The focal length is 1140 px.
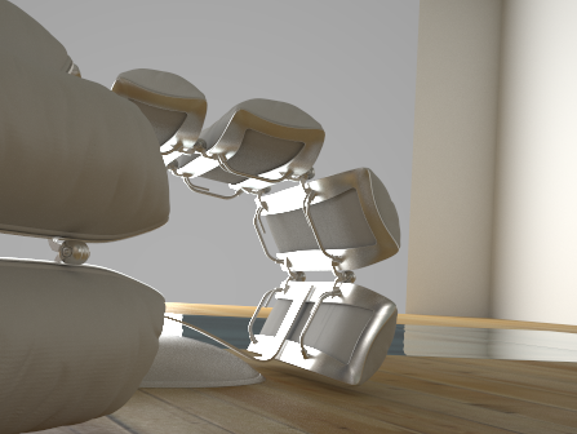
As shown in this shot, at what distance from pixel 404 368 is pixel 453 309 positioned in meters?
6.23

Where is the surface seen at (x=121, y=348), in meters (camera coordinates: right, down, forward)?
(-0.13, 0.10, 0.90)

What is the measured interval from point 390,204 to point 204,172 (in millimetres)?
384

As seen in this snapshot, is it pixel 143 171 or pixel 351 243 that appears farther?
pixel 351 243

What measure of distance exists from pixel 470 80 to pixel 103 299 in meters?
7.69

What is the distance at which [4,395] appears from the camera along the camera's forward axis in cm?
74

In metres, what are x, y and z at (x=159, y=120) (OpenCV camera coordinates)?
(-0.17, -0.13, 1.50)

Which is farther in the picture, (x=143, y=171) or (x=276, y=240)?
(x=276, y=240)

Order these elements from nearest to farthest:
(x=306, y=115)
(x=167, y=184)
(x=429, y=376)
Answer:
(x=167, y=184) → (x=306, y=115) → (x=429, y=376)

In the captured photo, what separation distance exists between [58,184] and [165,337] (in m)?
0.84

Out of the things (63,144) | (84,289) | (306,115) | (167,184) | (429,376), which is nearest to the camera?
(63,144)

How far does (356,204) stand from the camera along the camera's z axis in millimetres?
1530

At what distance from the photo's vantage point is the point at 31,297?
794 mm

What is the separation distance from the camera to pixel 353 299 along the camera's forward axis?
156cm

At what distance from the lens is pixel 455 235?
830 cm

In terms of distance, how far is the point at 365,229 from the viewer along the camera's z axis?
5.03ft

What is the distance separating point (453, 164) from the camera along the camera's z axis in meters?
8.32

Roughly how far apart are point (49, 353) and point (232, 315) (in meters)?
4.34

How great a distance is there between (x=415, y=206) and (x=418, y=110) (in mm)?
679

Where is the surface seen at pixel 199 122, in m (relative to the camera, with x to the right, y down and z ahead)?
(-0.12, -0.12, 1.49)

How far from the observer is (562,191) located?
7.62m

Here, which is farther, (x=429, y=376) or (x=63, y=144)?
(x=429, y=376)

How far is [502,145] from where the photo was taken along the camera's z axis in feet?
27.4
